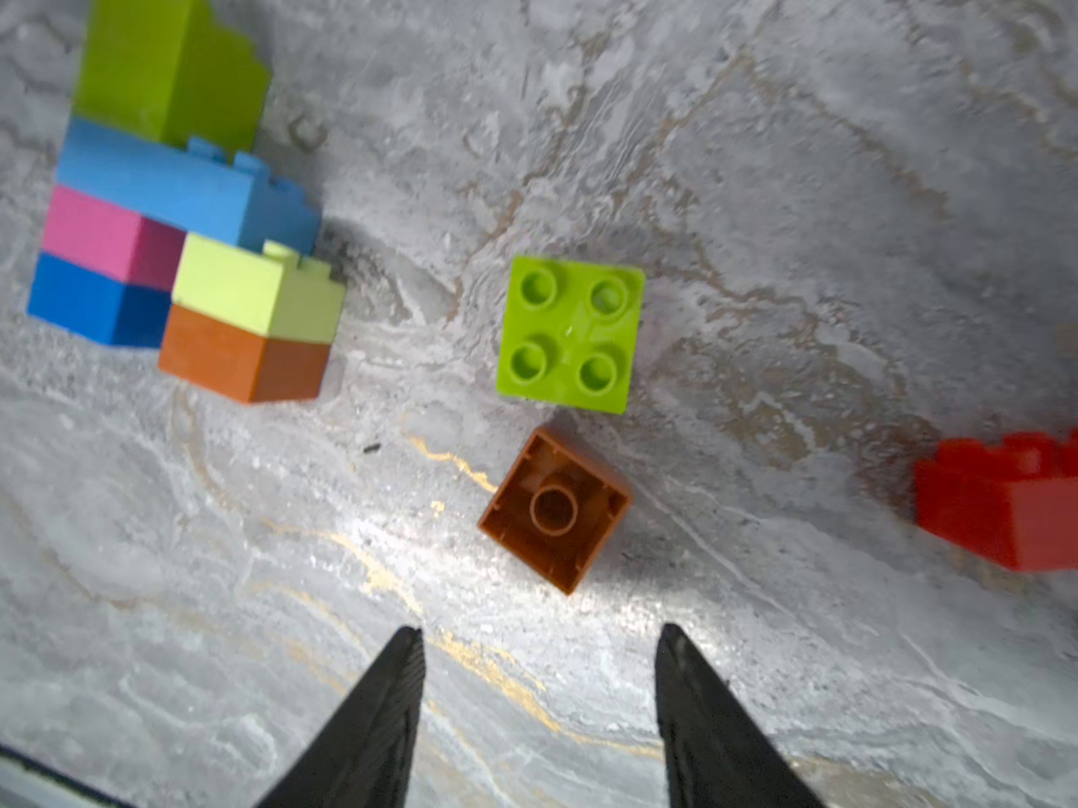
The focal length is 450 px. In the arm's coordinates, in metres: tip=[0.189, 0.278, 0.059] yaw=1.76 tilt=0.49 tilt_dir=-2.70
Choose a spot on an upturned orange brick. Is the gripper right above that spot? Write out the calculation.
Upturned orange brick: at (556, 510)
Where the gripper would land: (558, 596)
Offset right in the image ≈ -0.001 m
Offset up in the image ≈ 0.021 m
Image right, in the arm's axes = (cos(yaw), sin(yaw)) = (cos(1.76), sin(1.76)) = (-0.188, 0.982)
Image up, in the arm's axes = (-sin(yaw), cos(yaw)) = (-0.982, -0.188)
Move = offset right * image right + offset up * image up = -0.001 * (-0.188, 0.982) + 0.021 * (-0.982, -0.188) = (-0.020, -0.005) m
New position = tip + move = (0.189, 0.278) + (-0.020, -0.005) = (0.169, 0.273) m
Length of the move = sqrt((-0.020)^2 + (-0.005)^2) = 0.021 m
Lined up (within 0.02 m)? 0.021 >= 0.02, so no
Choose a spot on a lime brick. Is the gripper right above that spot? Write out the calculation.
Lime brick: at (568, 336)
Where the gripper would land: (558, 596)
Offset right in the image ≈ 0.004 m
Offset up in the image ≈ 0.063 m
Image right, in the arm's axes = (cos(yaw), sin(yaw)) = (cos(1.76), sin(1.76)) = (-0.188, 0.982)
Image up, in the arm's axes = (-sin(yaw), cos(yaw)) = (-0.982, -0.188)
Move = offset right * image right + offset up * image up = 0.004 * (-0.188, 0.982) + 0.063 * (-0.982, -0.188) = (-0.063, -0.008) m
New position = tip + move = (0.189, 0.278) + (-0.063, -0.008) = (0.126, 0.270) m
Length of the move = sqrt((-0.063)^2 + (-0.008)^2) = 0.064 m
Lined up (within 0.02 m)? 0.064 >= 0.02, so no
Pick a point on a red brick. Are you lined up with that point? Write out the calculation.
Red brick: at (1061, 503)
Where the gripper would land: (558, 596)
Offset right in the image ≈ 0.114 m
Offset up in the image ≈ 0.029 m
Image right, in the arm's axes = (cos(yaw), sin(yaw)) = (cos(1.76), sin(1.76)) = (-0.188, 0.982)
Image up, in the arm's axes = (-sin(yaw), cos(yaw)) = (-0.982, -0.188)
Move = offset right * image right + offset up * image up = 0.114 * (-0.188, 0.982) + 0.029 * (-0.982, -0.188) = (-0.050, 0.106) m
New position = tip + move = (0.189, 0.278) + (-0.050, 0.106) = (0.139, 0.384) m
Length of the move = sqrt((-0.050)^2 + 0.106^2) = 0.117 m
Lined up (within 0.02 m)? 0.117 >= 0.02, so no
